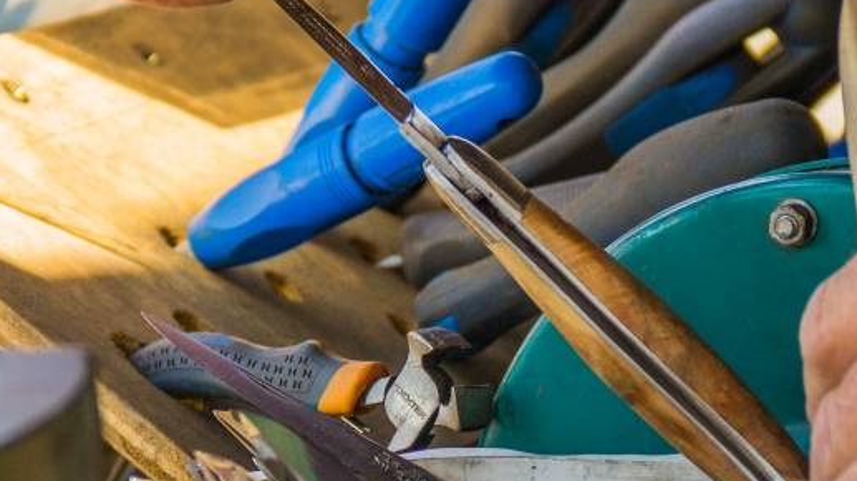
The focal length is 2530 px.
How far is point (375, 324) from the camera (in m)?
0.739
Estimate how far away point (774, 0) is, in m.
0.765
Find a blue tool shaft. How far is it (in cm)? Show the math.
Location: (353, 165)
Edges: (194, 251), (536, 68)
Span in the image = √((536 − 194)² + (251 − 68)²) = 388 px
Physical span ≈ 11.0 cm
Depth = focal length × physical span ÷ span in the image = 2530 × 11.0 ÷ 388 = 71.7 cm
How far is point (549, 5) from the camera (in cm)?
84.3
